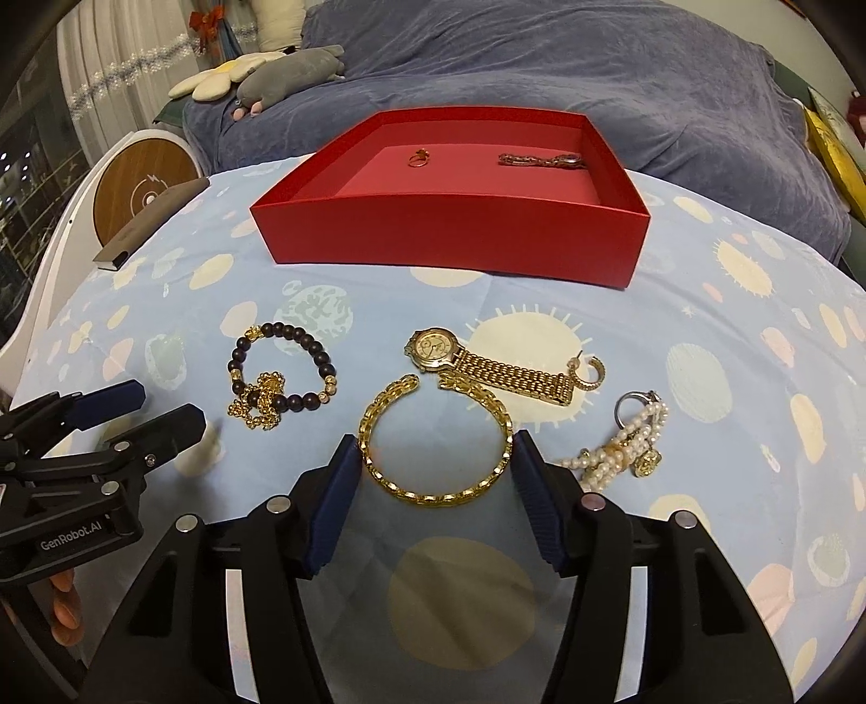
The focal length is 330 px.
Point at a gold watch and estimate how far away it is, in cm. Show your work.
Pixel: (434, 348)
Opposite edges: (404, 348), (599, 385)
Apparent span = sqrt((599 - 404)^2 + (385 - 348)^2) = 198 px
Actual span ≈ 9.3 cm
Distance = focal length * actual span / apparent span = 330 * 9.3 / 198 = 15.5 cm
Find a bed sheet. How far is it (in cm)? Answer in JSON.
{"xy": [710, 284], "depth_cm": 17.1}
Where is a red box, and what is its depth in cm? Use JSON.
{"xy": [356, 203], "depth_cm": 16.7}
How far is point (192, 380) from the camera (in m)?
0.16
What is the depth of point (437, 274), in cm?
19.2
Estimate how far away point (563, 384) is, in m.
0.14
